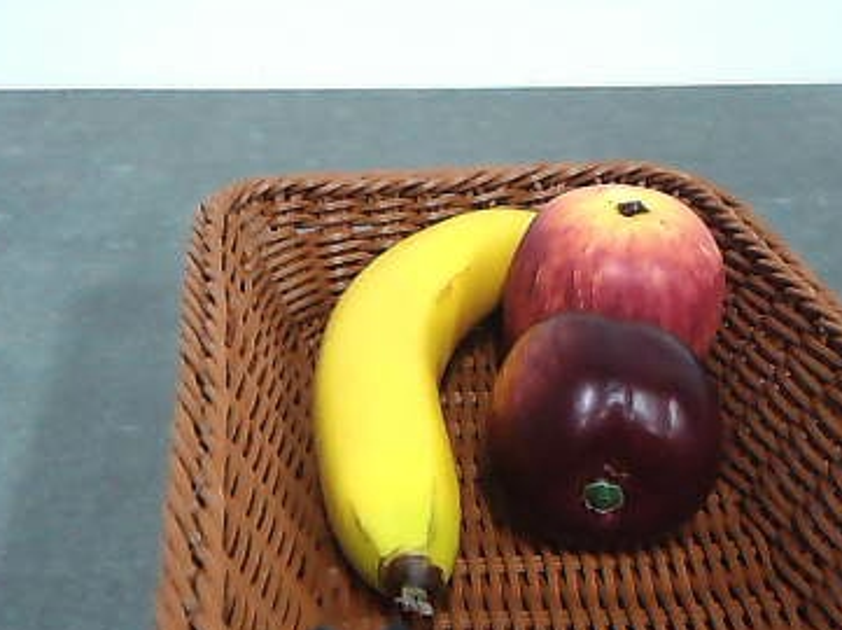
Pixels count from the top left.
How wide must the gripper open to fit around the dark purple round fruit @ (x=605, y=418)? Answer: 62 mm
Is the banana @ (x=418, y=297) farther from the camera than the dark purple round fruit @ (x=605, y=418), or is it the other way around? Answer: The banana
